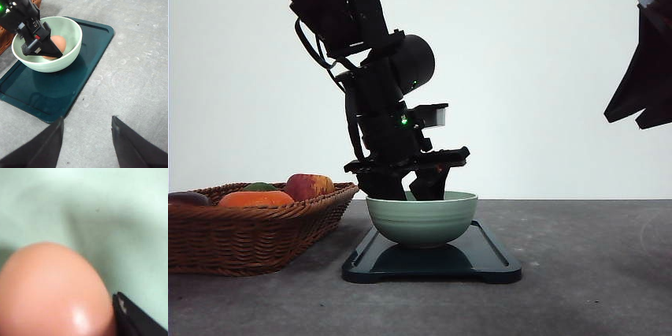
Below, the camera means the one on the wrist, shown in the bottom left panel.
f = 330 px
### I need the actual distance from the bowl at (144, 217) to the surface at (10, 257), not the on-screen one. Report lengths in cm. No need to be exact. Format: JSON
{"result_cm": 5}

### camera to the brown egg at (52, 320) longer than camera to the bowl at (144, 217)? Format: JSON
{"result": false}

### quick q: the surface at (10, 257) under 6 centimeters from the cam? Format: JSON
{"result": false}

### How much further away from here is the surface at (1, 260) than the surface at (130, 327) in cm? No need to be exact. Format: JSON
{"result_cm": 3}

